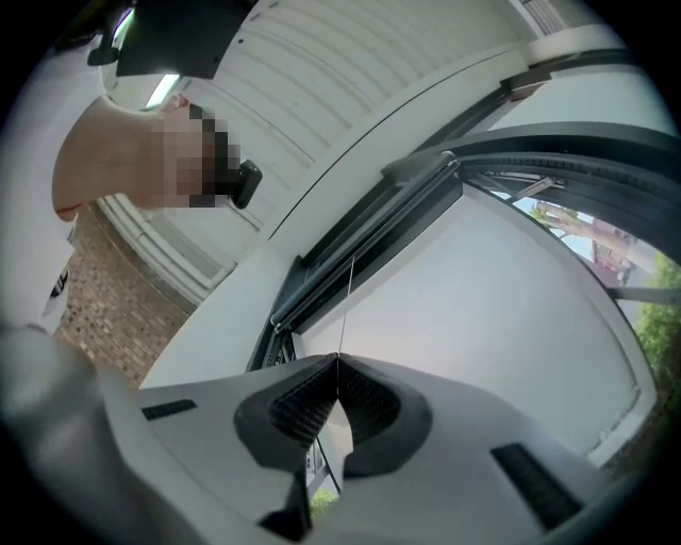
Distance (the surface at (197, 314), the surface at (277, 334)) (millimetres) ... 284
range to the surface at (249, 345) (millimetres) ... 499
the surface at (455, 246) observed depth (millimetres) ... 375
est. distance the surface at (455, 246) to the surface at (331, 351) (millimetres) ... 485
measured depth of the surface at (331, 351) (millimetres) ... 491
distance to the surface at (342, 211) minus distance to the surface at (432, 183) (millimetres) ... 751
